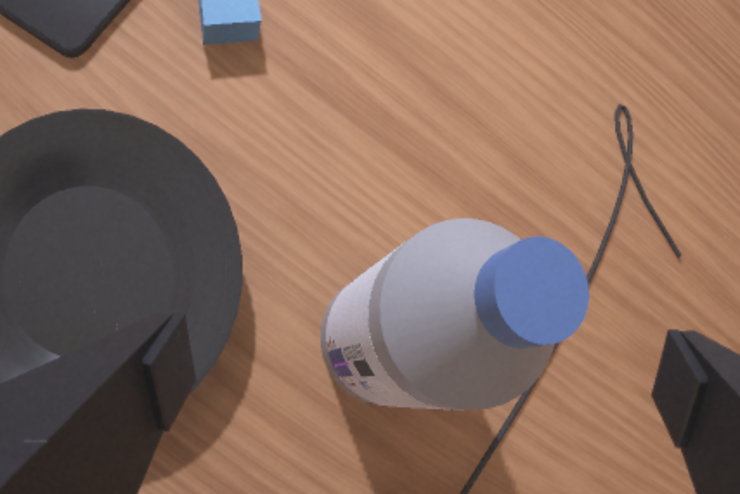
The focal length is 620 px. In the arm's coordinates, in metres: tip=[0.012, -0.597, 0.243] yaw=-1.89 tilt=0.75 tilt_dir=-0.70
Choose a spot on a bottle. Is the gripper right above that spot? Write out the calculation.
Bottle: pixel (454, 318)
Going straight down, the gripper lands at: (284, 380)
Error right in the picture ≈ 0.032 m
Error up in the picture ≈ 0.018 m
Picture right, in the arm's axes = (cos(yaw), sin(yaw)) = (cos(-1.89), sin(-1.89)) = (-0.314, -0.949)
Picture up, in the arm's axes = (-sin(yaw), cos(yaw)) = (0.949, -0.314)
Move = error right · picture right + error up · picture up = 0.032 · (-0.314, -0.949) + 0.018 · (0.949, -0.314) = (0.007, -0.036) m
New position = tip + move = (0.012, -0.597) + (0.007, -0.036) = (0.019, -0.633) m
Length of the move = √(0.007² + (-0.036)²) = 0.037 m
Lined up (within 0.02 m)? 0.037 ≥ 0.02, so no
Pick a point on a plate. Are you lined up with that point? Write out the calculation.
Plate: pixel (80, 245)
Going straight down, the gripper lands at: (284, 380)
Error right in the picture ≈ -0.104 m
Error up in the picture ≈ 0.049 m
Picture right, in the arm's axes = (cos(yaw), sin(yaw)) = (cos(-1.89), sin(-1.89)) = (-0.314, -0.949)
Picture up, in the arm's axes = (-sin(yaw), cos(yaw)) = (0.949, -0.314)
Move = error right · picture right + error up · picture up = -0.104 · (-0.314, -0.949) + 0.049 · (0.949, -0.314) = (0.079, 0.083) m
New position = tip + move = (0.012, -0.597) + (0.079, 0.083) = (0.091, -0.514) m
Length of the move = √(0.079² + 0.083²) = 0.115 m
Lined up (within 0.02 m)? 0.115 ≥ 0.02, so no
